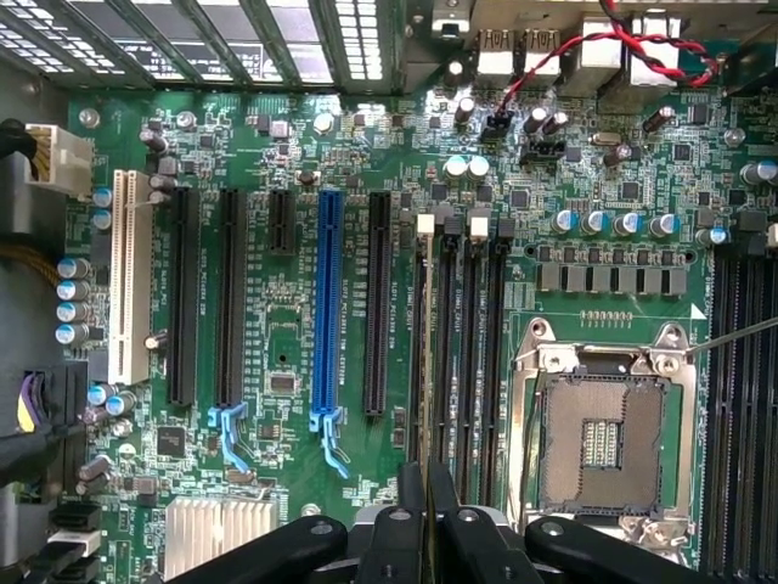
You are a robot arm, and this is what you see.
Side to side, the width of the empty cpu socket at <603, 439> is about 5 centimetres.
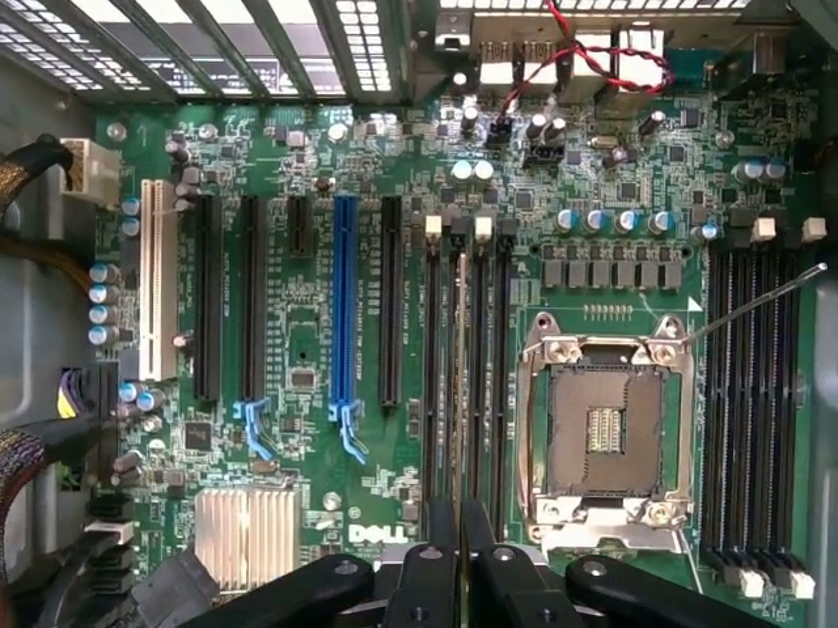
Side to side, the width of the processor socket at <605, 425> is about 8 centimetres.
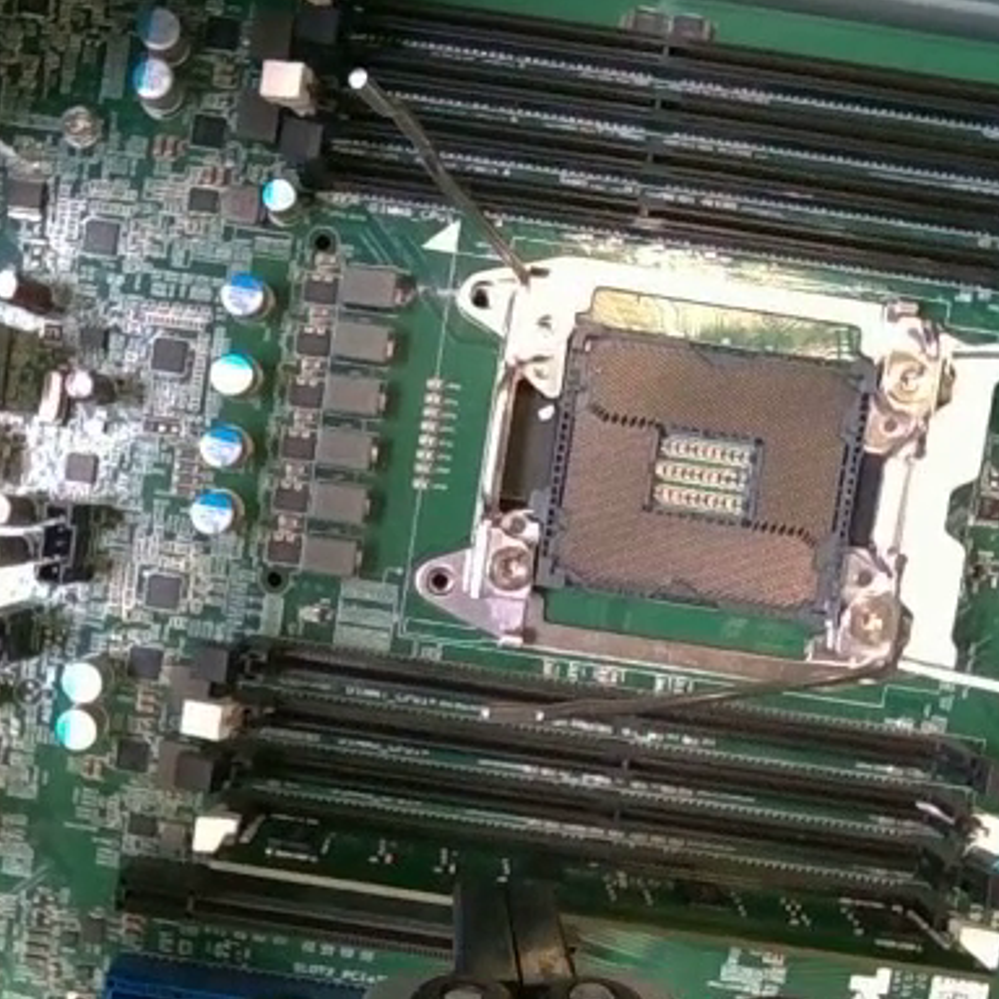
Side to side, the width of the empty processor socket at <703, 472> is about 6 centimetres.
